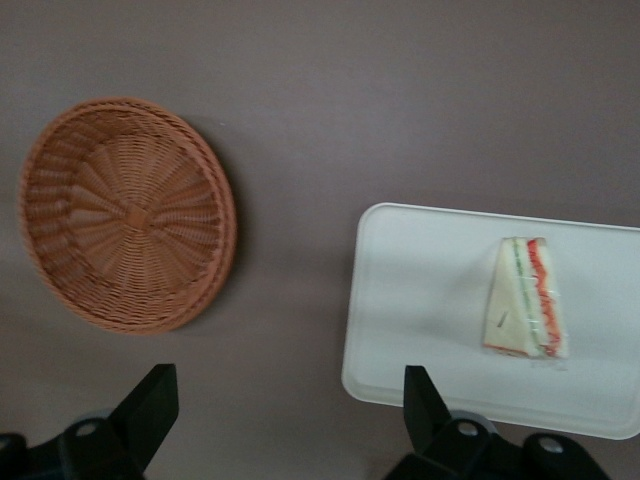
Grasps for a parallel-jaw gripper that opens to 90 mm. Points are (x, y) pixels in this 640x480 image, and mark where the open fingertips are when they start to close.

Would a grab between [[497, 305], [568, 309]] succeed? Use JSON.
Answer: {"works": true}

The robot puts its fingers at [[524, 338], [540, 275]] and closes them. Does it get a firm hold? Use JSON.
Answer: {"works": false, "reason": "too_narrow"}

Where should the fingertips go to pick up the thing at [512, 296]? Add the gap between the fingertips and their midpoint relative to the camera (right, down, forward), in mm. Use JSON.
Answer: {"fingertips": [[499, 312], [573, 319]], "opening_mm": 85, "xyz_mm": [256, 85, 462]}

